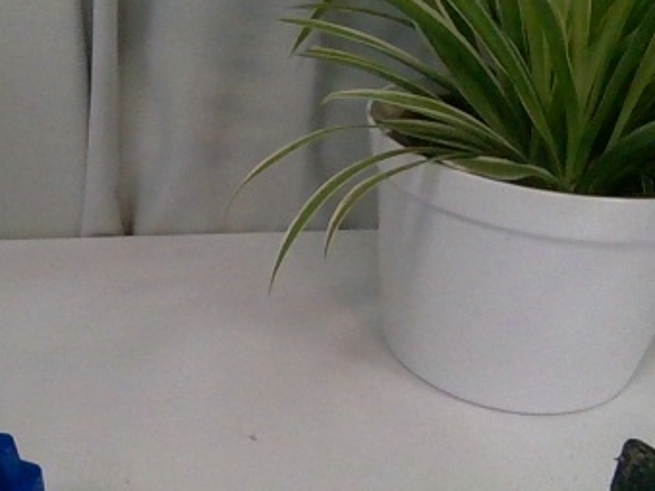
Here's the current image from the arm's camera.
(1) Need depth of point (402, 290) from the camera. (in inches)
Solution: Somewhere near 16.3 inches.
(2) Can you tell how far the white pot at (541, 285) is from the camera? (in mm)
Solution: It's about 362 millimeters away.
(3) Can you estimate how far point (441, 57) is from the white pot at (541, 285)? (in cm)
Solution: Estimated: 11.7 centimeters.
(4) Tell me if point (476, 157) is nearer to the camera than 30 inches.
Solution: Yes
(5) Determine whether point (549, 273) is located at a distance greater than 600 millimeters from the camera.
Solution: No
